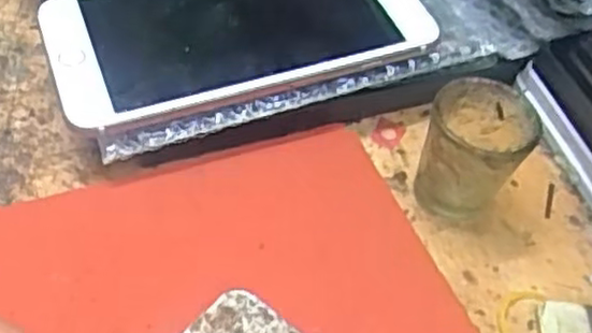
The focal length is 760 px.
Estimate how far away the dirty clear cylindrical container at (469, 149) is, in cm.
28.0
